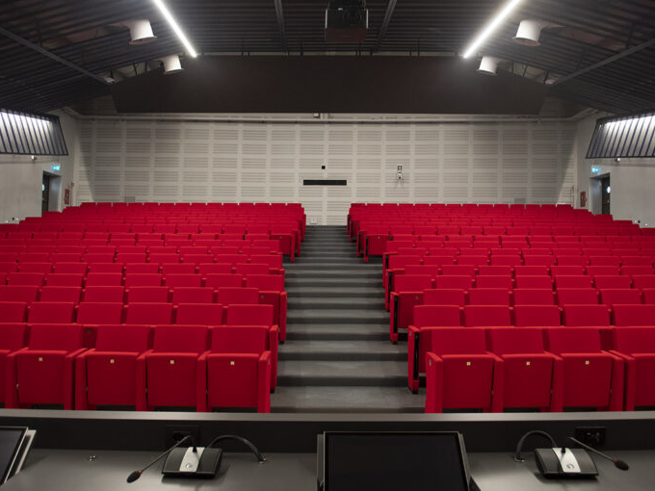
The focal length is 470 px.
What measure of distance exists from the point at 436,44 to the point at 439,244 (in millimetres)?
5237

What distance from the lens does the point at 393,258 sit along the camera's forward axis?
5.75 meters

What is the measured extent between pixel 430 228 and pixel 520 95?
443 centimetres

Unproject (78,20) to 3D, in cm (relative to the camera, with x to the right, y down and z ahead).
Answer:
(-372, -336, 709)

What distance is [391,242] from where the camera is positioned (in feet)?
21.5

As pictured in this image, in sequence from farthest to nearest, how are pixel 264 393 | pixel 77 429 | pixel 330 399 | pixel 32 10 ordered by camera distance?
pixel 32 10 > pixel 330 399 > pixel 264 393 > pixel 77 429

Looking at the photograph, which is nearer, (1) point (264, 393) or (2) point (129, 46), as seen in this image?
(1) point (264, 393)

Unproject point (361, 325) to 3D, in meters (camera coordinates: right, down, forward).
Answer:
(0.35, 0.83, 4.88)

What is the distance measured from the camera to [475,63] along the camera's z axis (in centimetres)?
1020

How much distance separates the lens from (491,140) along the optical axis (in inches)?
498

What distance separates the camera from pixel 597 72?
8602mm

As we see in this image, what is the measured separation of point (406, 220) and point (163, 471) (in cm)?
791

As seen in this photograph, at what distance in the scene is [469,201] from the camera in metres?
12.7

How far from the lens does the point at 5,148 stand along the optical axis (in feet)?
29.8

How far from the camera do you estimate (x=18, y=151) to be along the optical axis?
30.9 ft

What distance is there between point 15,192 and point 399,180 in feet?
29.0

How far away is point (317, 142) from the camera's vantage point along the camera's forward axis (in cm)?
1259

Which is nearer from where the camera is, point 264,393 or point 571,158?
point 264,393

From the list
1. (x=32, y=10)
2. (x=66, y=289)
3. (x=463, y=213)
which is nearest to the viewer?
(x=66, y=289)

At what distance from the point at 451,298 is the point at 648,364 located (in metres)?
1.55

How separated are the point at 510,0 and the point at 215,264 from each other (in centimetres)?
571

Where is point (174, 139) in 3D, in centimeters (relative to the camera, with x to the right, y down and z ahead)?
(-405, -282, 1258)

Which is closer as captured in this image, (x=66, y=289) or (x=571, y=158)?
(x=66, y=289)
